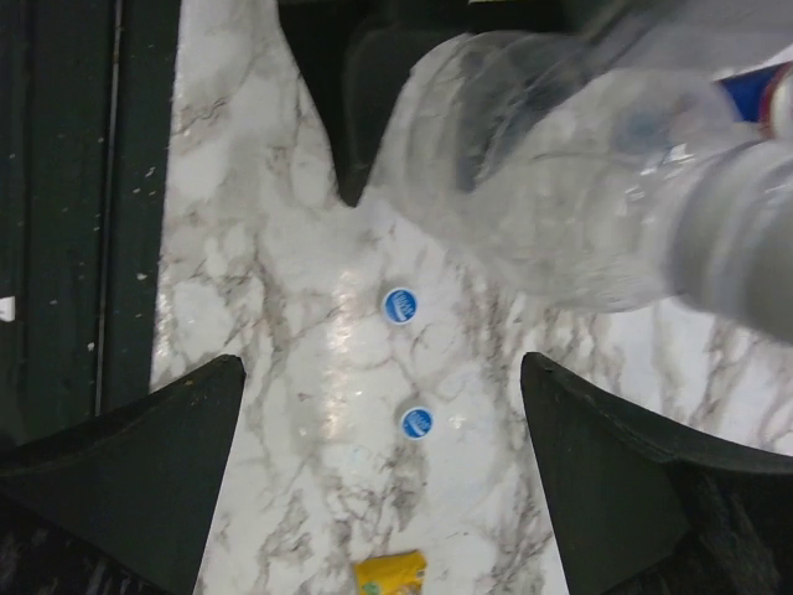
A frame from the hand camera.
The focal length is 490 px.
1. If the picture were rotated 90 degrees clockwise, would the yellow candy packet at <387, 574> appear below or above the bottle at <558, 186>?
above
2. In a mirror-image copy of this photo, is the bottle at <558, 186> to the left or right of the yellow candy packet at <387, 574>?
left
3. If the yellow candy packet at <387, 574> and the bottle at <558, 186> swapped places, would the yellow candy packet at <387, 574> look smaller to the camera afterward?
no
